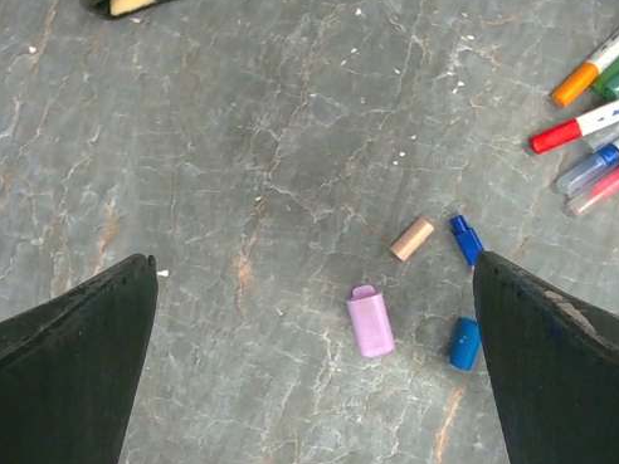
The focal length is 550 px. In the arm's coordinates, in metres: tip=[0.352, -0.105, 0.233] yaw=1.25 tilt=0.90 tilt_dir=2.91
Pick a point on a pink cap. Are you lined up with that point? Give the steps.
Pink cap: at (368, 313)
Where the gripper would land if lowered vertically: (352, 226)
Offset right in the image ≈ 0.011 m
Offset up in the image ≈ -0.055 m
Image right, in the arm's axes = (cos(yaw), sin(yaw)) = (cos(1.25), sin(1.25)) = (0.315, 0.949)
Image up, in the arm's axes = (-sin(yaw), cos(yaw)) = (-0.949, 0.315)
Move = offset right * image right + offset up * image up = 0.011 * (0.315, 0.949) + (-0.055) * (-0.949, 0.315) = (0.056, -0.007) m
Target = tip + move = (0.352, -0.105) + (0.056, -0.007) = (0.408, -0.112) m
Distance to move = sqrt(0.056^2 + (-0.007)^2) = 0.056 m
Lined up (within 0.02 m)? 0.056 >= 0.02, so no
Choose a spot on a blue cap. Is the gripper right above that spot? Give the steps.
Blue cap: at (464, 346)
Where the gripper would land if lowered vertically: (352, 226)
Offset right in the image ≈ 0.073 m
Offset up in the image ≈ -0.077 m
Image right, in the arm's axes = (cos(yaw), sin(yaw)) = (cos(1.25), sin(1.25)) = (0.315, 0.949)
Image up, in the arm's axes = (-sin(yaw), cos(yaw)) = (-0.949, 0.315)
Move = offset right * image right + offset up * image up = 0.073 * (0.315, 0.949) + (-0.077) * (-0.949, 0.315) = (0.096, 0.045) m
Target = tip + move = (0.352, -0.105) + (0.096, 0.045) = (0.448, -0.060) m
Distance to move = sqrt(0.096^2 + 0.045^2) = 0.106 m
Lined up (within 0.02 m)? 0.106 >= 0.02, so no
